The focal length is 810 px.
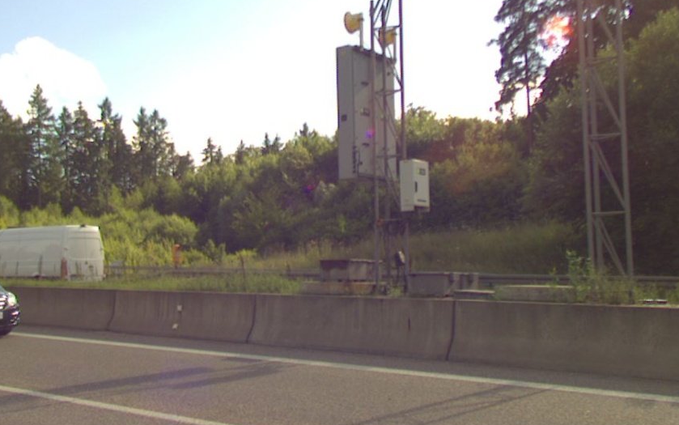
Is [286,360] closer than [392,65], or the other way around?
[286,360]

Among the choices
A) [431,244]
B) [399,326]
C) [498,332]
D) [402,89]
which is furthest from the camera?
[431,244]

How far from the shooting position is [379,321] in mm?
11790

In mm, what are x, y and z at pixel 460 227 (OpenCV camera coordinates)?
(6503, 797, 45857)

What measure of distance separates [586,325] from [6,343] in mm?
9216

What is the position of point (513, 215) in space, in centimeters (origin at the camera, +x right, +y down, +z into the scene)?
(887, 19, 4360)

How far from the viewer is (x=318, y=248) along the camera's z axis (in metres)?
49.4

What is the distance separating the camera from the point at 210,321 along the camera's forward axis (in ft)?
44.5

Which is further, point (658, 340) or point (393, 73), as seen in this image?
point (393, 73)

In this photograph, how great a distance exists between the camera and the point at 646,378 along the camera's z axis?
9.53 m

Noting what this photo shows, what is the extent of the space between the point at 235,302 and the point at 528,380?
5382 mm

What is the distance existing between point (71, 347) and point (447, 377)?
6.34 metres

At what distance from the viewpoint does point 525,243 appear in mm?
35951

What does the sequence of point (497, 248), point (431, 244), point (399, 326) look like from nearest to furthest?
1. point (399, 326)
2. point (497, 248)
3. point (431, 244)

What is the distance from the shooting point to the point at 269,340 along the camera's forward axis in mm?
12639

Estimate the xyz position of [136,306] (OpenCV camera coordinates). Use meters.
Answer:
(-3.78, 1.70, 14.58)

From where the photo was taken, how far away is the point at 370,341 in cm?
1176

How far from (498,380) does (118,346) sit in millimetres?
6336

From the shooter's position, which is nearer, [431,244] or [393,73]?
[393,73]

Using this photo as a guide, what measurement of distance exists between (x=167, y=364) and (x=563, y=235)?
2699cm

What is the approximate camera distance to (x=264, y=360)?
1113 cm

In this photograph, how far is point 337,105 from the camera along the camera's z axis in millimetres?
12716

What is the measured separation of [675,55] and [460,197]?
17059 mm
